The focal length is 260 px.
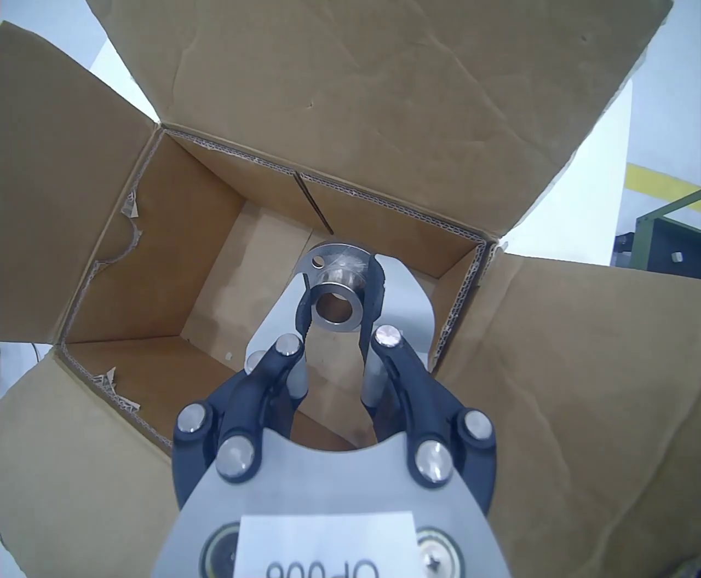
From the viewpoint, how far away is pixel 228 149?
0.748ft

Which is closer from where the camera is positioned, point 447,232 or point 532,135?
point 532,135

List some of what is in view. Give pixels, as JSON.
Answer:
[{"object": "metal flanged bushing", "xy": [332, 293]}]

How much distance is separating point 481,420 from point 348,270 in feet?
0.283

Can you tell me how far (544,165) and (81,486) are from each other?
1.120ft

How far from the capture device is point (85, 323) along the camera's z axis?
0.250 meters

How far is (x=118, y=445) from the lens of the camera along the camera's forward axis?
0.183 meters

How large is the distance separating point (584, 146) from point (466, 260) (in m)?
0.291

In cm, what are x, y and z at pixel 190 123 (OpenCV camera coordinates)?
(-12.9, -14.1, 22.8)

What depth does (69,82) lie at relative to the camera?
0.578 feet

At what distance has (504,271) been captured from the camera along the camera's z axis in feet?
0.503

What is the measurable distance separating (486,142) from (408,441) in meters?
0.130

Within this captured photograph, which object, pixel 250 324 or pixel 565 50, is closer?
pixel 565 50

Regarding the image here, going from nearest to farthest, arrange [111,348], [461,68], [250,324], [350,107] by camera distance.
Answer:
[461,68] → [350,107] → [111,348] → [250,324]

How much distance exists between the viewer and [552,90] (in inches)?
3.51

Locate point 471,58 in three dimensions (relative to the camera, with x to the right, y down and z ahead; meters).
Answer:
(0.052, -0.086, 0.094)

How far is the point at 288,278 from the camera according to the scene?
35.5 centimetres

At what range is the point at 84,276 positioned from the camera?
0.237 m
